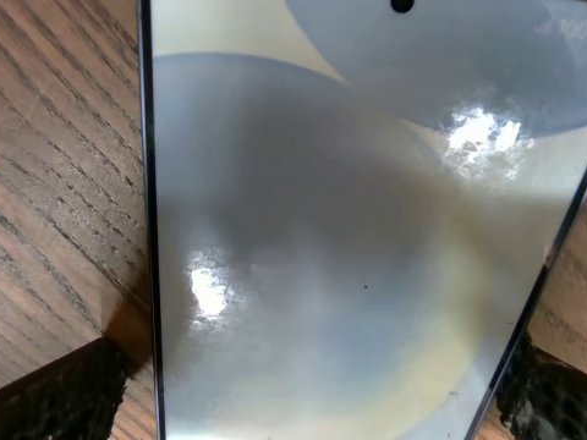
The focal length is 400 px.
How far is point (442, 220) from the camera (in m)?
0.080
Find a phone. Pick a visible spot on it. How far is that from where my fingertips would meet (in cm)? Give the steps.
Where the fingertips would meet: at (313, 361), depth ≈ 9.5 cm
Phone: at (380, 132), depth ≈ 7.3 cm
Ahead = object depth − fingertip depth = 7.3 − 9.5 = -2.2 cm
Right of the fingertips ≈ 1.2 cm
Down from the fingertips ≈ -5.0 cm
Distance = √(ahead² + right² + down²) = √((-2.2)² + 1.2² + (-5.0)²) = 5.6 cm
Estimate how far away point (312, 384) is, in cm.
9.8
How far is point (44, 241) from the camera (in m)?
0.083
